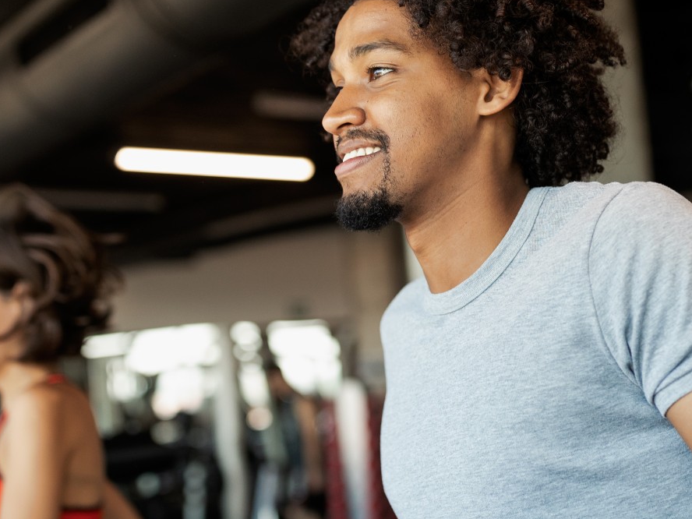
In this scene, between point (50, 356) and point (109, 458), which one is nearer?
point (50, 356)

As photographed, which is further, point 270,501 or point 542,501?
point 270,501

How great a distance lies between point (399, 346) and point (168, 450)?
6.55ft

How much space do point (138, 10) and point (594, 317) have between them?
10.8ft

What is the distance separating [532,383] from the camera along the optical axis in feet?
2.97

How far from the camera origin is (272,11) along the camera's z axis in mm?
3466

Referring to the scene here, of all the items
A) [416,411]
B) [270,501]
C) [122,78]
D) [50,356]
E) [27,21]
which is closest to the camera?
[416,411]

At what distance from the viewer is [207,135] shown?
8.61 m

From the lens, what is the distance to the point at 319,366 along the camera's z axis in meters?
13.2

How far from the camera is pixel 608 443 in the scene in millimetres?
880

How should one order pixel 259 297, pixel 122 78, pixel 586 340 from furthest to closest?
pixel 259 297, pixel 122 78, pixel 586 340

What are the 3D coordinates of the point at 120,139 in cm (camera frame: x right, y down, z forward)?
(-172, -92, 835)

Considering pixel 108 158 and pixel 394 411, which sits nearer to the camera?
pixel 394 411

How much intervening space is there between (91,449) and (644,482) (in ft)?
3.92

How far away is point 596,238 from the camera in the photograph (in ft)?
2.90

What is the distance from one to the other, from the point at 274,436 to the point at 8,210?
22.2 feet

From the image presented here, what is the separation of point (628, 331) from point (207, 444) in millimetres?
8611

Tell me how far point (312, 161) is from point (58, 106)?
408 centimetres

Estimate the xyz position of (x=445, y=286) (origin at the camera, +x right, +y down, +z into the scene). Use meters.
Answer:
(0.10, 0.03, 1.09)

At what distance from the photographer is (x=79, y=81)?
4.56 m

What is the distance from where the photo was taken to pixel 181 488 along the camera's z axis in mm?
8927

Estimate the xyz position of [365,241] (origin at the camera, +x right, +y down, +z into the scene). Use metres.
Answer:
(0.21, -0.18, 11.00)

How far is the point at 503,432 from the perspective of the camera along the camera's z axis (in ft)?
3.05
